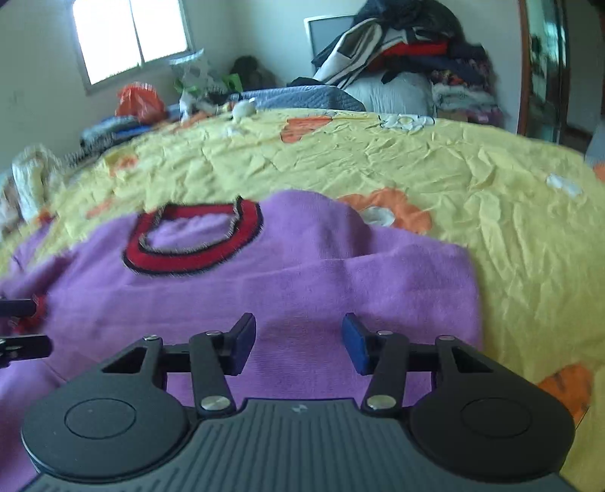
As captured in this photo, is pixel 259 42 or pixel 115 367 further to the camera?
pixel 259 42

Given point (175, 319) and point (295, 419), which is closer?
point (295, 419)

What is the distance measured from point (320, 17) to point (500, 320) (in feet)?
8.38

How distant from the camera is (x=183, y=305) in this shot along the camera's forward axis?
18.9 cm

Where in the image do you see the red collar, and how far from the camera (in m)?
(193, 236), 0.249 m

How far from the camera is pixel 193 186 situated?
35.4cm

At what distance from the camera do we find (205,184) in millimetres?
351

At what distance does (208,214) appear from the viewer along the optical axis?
283 mm

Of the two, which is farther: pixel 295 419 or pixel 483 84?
pixel 483 84

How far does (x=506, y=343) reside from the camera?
0.12 m

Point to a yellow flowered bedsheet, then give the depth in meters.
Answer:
[434, 166], 0.288 meters

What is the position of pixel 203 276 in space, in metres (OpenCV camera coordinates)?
(-0.075, 0.018, 0.211)

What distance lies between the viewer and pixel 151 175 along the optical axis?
42.5cm

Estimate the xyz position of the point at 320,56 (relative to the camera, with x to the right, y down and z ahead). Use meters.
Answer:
(0.155, -1.521, 1.791)

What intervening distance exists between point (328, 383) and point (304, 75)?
2.69 m

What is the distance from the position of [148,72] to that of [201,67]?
1.535 ft

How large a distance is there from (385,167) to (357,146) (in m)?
0.08

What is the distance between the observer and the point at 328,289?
0.563 ft

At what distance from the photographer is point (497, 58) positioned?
1.19 meters
